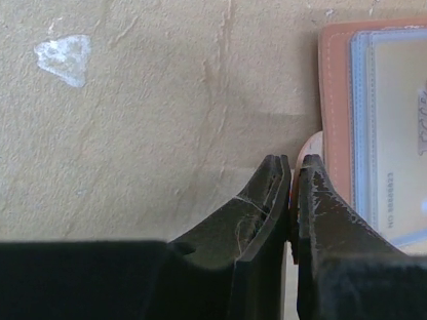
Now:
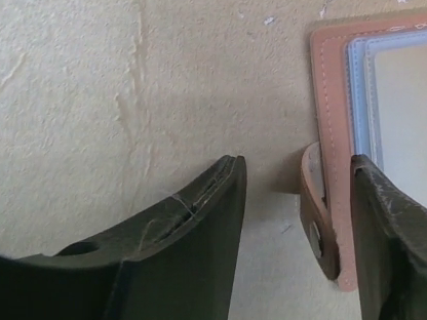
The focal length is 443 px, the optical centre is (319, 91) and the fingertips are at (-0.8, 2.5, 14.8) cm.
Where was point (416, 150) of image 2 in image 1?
[404, 135]
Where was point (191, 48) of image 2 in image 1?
[267, 28]
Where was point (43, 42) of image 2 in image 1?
[153, 9]
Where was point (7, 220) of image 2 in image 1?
[104, 158]
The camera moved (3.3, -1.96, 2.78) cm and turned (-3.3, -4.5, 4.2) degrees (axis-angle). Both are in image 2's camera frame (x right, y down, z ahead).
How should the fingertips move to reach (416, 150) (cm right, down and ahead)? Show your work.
In image 1: (404, 135)
Lens distortion: small
Without the rotation = (404, 135) rotated by (3.3, 4.5, -4.2) degrees = (442, 102)
Parallax in y = 102 - 150 = -48 px
Pixels from centre = 102 - 91 = 11 px
Depth = (focal length * move down - pixels from centre * move ahead) / parallax = (443 * (-1.96) - 11 * 2.78) / (-48) = (-868.28 - 30.58) / (-48) = -898.86 / (-48) = 18.7 cm
Right of the camera = (x - centre x) * depth / focal length = (416 - 319) * 18.7 / 443 = 4.1 cm
Down from the camera = (y - centre y) * depth / focal length = (150 - 91) * 18.7 / 443 = 2.5 cm
Offset = (right, down, depth) - fingertips = (4.1, 2.5, 18.7) - (-0.8, 2.5, 14.8) = (4.9, 0.0, 3.9) cm
Is that point where the fingertips would close? no
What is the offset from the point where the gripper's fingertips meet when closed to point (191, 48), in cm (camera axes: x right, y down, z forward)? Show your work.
In image 1: (267, 28)
Lens distortion: small
Without the rotation = (267, 28) rotated by (3.3, 4.5, -4.2) degrees = (296, 5)
Parallax in x = 296 - 191 = 105 px
Pixels from centre = 296 - 319 = -23 px
Depth = (focal length * move right - pixels from centre * move ahead) / parallax = (443 * 3.3 - (-23) * 2.78) / 105 = (1461.9 - (-63.94)) / 105 = 1525.84 / 105 = 14.5 cm
Right of the camera = (x - centre x) * depth / focal length = (191 - 319) * 14.5 / 443 = -4.2 cm
Down from the camera = (y - centre y) * depth / focal length = (48 - 91) * 14.5 / 443 = -1.4 cm
Offset = (right, down, depth) - fingertips = (-4.2, -1.4, 14.5) - (-0.8, 2.5, 14.8) = (-3.4, -3.9, -0.3) cm
Is that point where the fingertips would close? no
